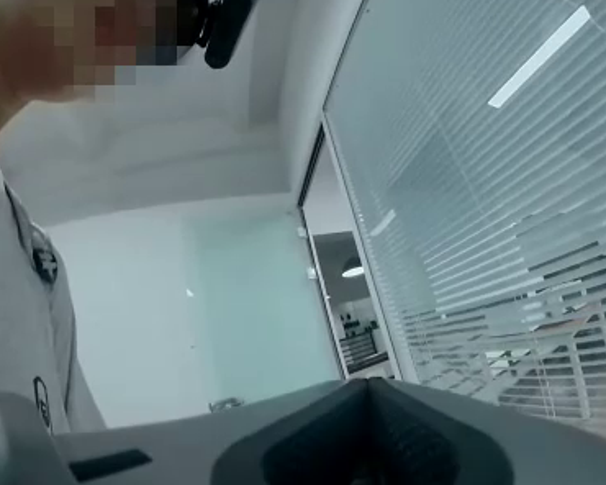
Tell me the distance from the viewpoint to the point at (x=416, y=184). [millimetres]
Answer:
601 mm
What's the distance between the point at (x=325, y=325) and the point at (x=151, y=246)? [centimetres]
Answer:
139.3 cm
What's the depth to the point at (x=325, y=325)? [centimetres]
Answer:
164.7 cm
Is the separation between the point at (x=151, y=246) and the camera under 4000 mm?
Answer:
yep
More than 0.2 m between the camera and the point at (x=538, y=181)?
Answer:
yep
